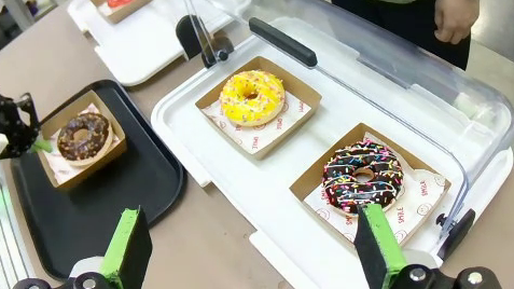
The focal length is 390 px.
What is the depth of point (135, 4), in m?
0.830
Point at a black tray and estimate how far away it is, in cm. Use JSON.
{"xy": [72, 223], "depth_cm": 50.3}
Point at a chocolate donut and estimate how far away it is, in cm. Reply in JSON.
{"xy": [369, 159], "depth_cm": 43.9}
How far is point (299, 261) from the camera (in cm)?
41.0
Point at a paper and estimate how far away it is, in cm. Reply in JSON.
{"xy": [251, 138], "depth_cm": 53.1}
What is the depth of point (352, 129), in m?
0.475
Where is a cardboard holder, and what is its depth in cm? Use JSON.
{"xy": [294, 84], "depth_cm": 56.2}
